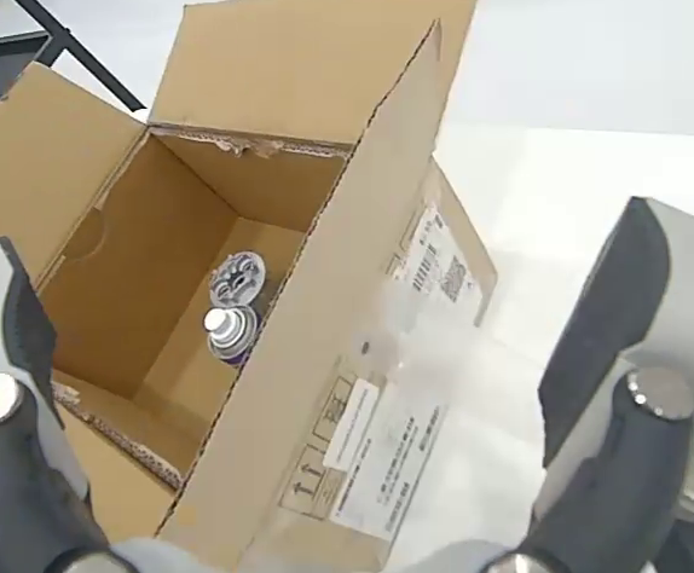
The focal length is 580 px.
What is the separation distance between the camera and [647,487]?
0.07 m

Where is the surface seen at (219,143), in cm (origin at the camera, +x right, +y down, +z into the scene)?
(-10.5, -10.7, 45.7)

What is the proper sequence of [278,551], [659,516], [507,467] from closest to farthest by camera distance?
1. [659,516]
2. [278,551]
3. [507,467]

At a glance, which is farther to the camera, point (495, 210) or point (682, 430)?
point (495, 210)

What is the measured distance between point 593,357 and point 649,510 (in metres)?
0.02

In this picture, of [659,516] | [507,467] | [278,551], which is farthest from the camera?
[507,467]

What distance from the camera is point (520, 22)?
1413 mm

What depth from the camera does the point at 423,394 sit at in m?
0.40

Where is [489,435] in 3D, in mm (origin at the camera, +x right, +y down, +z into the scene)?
(95, 104, 429)

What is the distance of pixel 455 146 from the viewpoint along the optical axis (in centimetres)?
54.3

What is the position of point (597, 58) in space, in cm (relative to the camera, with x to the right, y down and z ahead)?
(56.6, -49.5, 126.3)

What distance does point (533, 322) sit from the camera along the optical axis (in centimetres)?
44.3

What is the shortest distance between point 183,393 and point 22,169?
0.801 feet

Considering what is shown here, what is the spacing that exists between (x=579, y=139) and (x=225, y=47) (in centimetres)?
31.0

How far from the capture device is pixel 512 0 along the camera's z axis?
145.6cm

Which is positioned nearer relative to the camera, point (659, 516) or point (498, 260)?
point (659, 516)

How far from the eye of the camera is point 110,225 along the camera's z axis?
513mm

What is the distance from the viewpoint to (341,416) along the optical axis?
32.1cm

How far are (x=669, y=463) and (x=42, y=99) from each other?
1.817 feet

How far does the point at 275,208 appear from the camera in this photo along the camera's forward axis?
1.801 feet

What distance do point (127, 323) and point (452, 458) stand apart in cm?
31.1

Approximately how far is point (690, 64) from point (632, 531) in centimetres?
136.6

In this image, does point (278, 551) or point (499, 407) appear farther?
point (499, 407)
